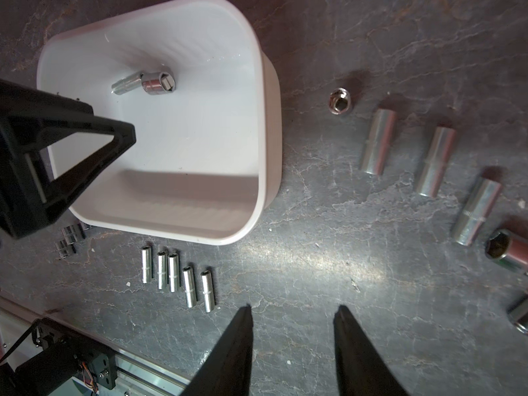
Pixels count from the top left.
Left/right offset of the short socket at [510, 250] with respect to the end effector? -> 148 millimetres right.
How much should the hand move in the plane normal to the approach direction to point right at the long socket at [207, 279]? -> 101 millimetres left / 115 millimetres down.
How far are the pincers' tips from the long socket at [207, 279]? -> 202 millimetres.
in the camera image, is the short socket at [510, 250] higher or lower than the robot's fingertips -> Higher.
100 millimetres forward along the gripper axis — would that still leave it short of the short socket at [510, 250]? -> No.
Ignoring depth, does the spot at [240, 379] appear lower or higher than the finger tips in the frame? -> Lower.
